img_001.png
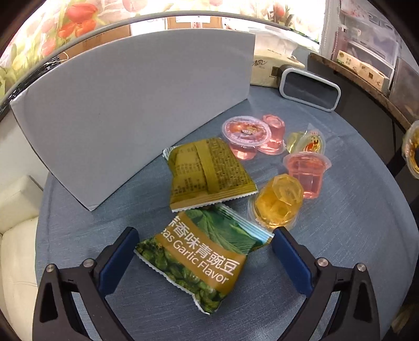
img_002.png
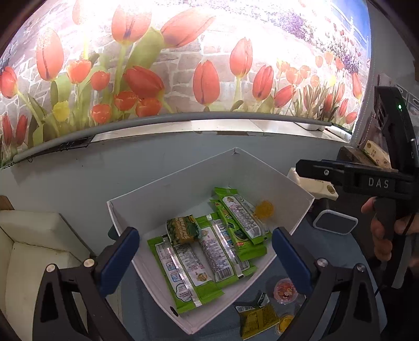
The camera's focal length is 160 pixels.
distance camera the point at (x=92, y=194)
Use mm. 429
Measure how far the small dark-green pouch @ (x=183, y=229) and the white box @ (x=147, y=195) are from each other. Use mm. 91
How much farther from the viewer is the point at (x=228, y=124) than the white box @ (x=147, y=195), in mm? 187
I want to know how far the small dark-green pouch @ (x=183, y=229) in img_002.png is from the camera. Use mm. 282
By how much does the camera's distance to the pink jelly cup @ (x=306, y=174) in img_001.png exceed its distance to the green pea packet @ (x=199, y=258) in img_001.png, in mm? 34
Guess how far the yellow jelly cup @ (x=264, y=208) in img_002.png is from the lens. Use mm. 337
